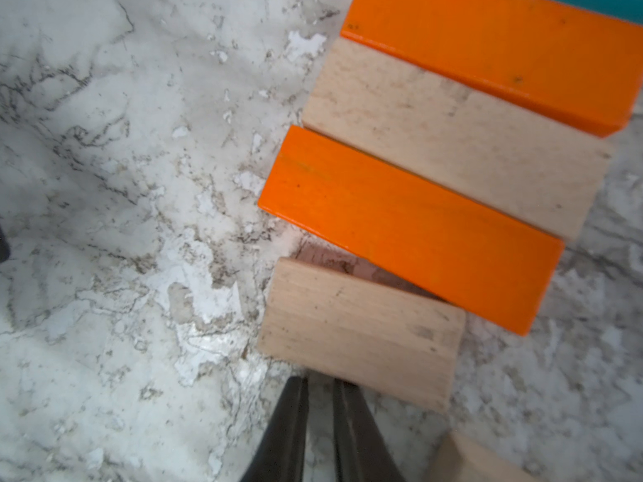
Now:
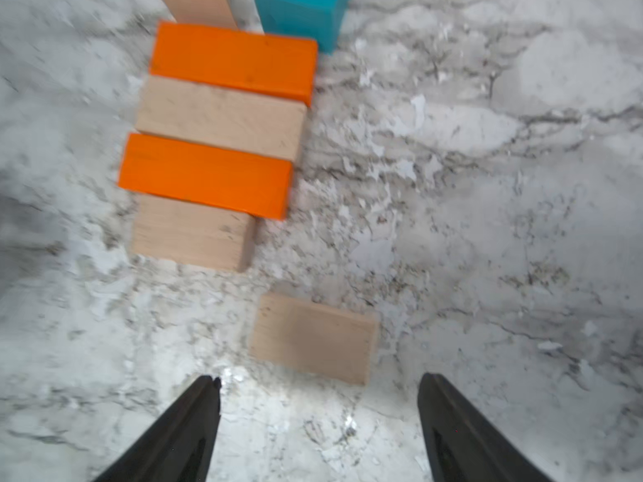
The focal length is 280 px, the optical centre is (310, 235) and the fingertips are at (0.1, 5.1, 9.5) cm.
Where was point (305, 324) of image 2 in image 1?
out of view
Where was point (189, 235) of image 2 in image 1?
[356, 332]
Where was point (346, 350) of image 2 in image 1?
out of view
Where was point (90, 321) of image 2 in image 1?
[172, 381]
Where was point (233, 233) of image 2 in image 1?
[438, 342]
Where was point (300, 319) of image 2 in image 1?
out of view
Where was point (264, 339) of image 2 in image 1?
out of view
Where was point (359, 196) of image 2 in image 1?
out of view
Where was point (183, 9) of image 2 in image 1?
out of view
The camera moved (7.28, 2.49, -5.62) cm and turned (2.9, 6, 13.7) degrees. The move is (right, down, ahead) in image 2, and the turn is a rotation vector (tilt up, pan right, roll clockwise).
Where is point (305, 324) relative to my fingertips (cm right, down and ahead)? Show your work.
Same point in image 1: out of view, so can't triangulate
Depth ≈ 13.5 cm
Right of the camera ≈ -0.2 cm
Down from the camera ≈ 4.0 cm
Offset = (right, down, depth) − fingertips = (-0.2, 4.0, 13.5) − (0.1, 5.1, 9.5) = (-0.3, -1.1, 4.0) cm
Would the fingertips close on that exact spot? no
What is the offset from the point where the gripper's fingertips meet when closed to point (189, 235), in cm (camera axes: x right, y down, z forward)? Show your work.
Same point in image 1: (356, 332)
Lens distortion: small
With the camera's turn undone = (356, 332) rotated by (-2.9, -6, -13.7) degrees = (350, 336)
Parallax in x = 350 − 189 = 161 px
Pixels from centre = 350 − 310 = 40 px
Depth = (focal length × move right − pixels from centre × move ahead) ÷ parallax = (280 × 7.28 − 40 × (-5.62)) ÷ 161 = (2038.4 − (-224.8)) ÷ 161 = 2263.2 ÷ 161 = 14.1 cm
Right of the camera = (x − centre x) × depth ÷ focal length = (189 − 310) × 14.1 ÷ 280 = -6.1 cm
Down from the camera = (y − centre y) × depth ÷ focal length = (235 − 235) × 14.1 ÷ 280 = 0.0 cm
Offset = (right, down, depth) − fingertips = (-6.1, 0.0, 14.1) − (0.1, 5.1, 9.5) = (-6.2, -5.1, 4.6) cm
Would the fingertips close on that exact spot? no
